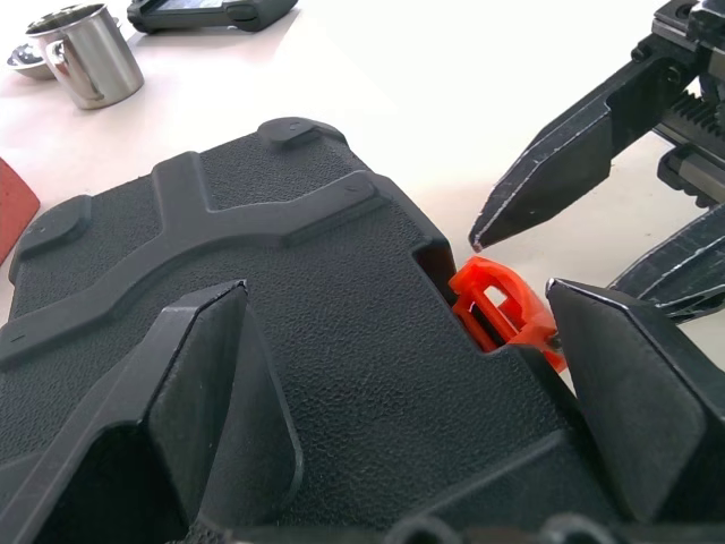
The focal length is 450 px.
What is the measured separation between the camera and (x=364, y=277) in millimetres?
125

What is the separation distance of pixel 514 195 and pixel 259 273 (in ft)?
0.261

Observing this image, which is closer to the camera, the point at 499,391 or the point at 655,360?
the point at 655,360

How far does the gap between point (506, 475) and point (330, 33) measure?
0.431 m

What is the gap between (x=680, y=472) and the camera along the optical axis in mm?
62

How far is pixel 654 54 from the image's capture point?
12.9 cm

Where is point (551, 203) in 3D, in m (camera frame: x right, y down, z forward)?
(0.061, -0.023, 0.142)

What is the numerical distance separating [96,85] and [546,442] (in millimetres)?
457

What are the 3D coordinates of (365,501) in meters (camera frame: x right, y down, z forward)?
(0.001, 0.043, 0.084)

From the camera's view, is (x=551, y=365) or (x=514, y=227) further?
(x=514, y=227)

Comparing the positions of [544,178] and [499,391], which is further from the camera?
[544,178]

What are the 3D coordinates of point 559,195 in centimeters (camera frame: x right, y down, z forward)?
(6.3, -2.6, 14.2)

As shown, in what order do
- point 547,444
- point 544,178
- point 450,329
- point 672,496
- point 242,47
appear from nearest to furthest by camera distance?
point 672,496
point 547,444
point 450,329
point 544,178
point 242,47

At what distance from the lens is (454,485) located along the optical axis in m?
0.083

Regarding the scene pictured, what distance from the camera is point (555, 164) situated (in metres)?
0.134

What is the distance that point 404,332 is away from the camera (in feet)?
0.361

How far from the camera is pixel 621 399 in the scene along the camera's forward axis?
75mm

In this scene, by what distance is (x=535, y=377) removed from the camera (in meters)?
0.098

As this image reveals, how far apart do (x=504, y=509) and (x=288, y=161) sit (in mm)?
138

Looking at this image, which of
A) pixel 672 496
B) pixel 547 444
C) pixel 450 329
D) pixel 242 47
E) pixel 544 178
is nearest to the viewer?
pixel 672 496

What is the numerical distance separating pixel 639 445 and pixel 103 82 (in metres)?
0.471

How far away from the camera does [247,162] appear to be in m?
0.178
